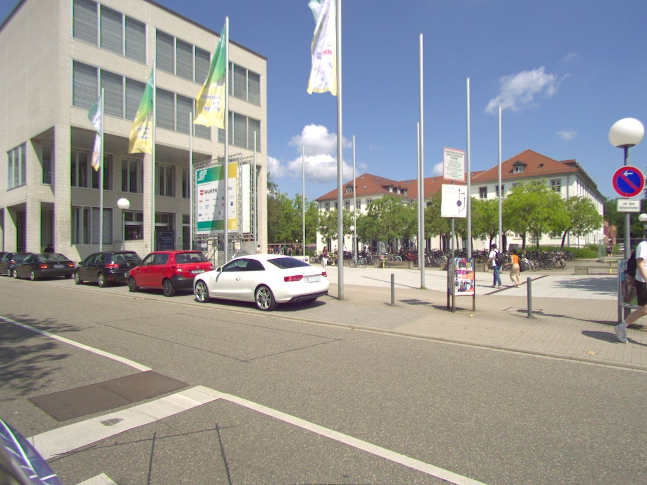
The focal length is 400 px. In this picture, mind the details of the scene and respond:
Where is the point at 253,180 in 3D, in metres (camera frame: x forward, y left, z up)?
(17.76, 3.03, 2.63)

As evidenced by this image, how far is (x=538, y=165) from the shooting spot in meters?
57.8

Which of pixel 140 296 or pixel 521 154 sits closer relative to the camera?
pixel 140 296

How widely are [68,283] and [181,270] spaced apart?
9881mm

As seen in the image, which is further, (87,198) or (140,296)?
(87,198)

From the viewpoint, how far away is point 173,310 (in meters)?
10.7

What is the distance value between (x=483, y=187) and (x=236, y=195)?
173 ft

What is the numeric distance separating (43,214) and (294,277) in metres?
35.1

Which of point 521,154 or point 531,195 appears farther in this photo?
point 521,154

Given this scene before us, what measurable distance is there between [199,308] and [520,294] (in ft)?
34.6

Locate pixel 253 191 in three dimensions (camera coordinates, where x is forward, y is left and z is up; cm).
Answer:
(1765, 304, 215)

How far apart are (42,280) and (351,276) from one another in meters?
16.6

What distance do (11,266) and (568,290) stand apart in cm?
2899

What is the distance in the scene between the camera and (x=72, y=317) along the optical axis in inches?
368

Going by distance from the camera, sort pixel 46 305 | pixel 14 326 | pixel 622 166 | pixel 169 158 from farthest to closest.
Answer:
pixel 169 158 > pixel 46 305 > pixel 14 326 > pixel 622 166

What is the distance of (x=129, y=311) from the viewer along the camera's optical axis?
10.3m

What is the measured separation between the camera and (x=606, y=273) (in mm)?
22278

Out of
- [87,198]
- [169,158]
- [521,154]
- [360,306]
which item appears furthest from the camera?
[521,154]

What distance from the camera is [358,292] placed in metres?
14.0

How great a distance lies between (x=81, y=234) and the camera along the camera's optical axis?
30.9 m

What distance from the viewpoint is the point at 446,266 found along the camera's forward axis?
1076 inches

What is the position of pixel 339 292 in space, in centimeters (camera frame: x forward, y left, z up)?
(1404, -58, -168)

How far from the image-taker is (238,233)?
17.2 meters
